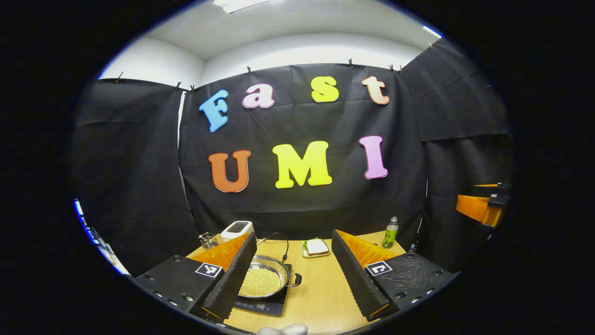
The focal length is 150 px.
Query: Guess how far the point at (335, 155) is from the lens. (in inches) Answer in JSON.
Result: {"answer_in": 34.3}
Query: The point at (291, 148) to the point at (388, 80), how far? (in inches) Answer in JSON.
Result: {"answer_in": 39.0}
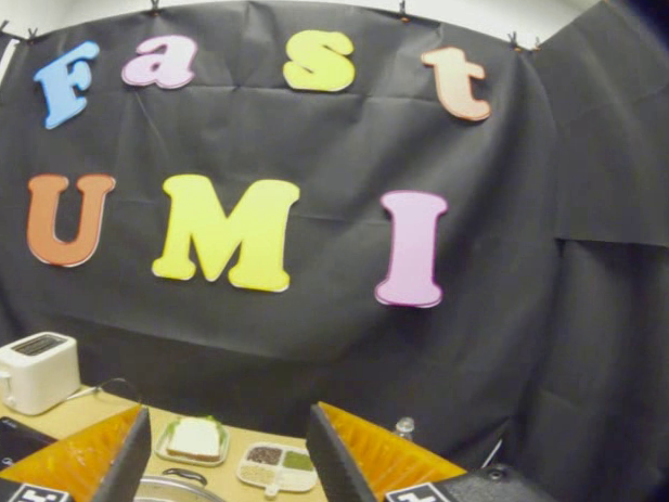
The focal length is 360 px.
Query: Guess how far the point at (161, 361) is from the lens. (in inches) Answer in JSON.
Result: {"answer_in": 32.2}
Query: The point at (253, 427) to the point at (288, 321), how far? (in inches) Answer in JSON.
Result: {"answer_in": 14.3}
